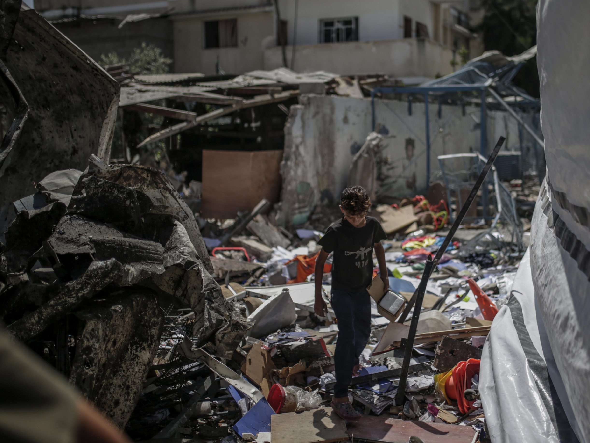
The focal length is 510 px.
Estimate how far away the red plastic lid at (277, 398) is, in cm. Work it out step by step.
Edges: (282, 385), (274, 412)
Real size ≈ 18.8 cm
Size in pixels = √((282 − 274)² + (412 − 385)²) = 28 px
Depth = focal length × real size ÷ size in pixels = 510 × 18.8 ÷ 28 = 342.4 cm
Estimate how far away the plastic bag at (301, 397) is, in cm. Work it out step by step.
Edges: (286, 394), (320, 394)
Real size ≈ 23.1 cm
Size in pixels = 320 − 286 = 34 px
Depth = focal length × real size ÷ size in pixels = 510 × 23.1 ÷ 34 = 346.5 cm
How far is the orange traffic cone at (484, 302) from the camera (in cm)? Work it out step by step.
Edges: (471, 278), (490, 320)
Real size ≈ 42.1 cm
Size in pixels = √((490 − 471)² + (320 − 278)²) = 46 px
Depth = focal length × real size ÷ size in pixels = 510 × 42.1 ÷ 46 = 466.8 cm
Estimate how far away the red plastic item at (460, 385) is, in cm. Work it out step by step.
Edges: (472, 358), (462, 413)
Real size ≈ 37.0 cm
Size in pixels = √((472 − 462)² + (413 − 358)²) = 56 px
Depth = focal length × real size ÷ size in pixels = 510 × 37.0 ÷ 56 = 337.0 cm
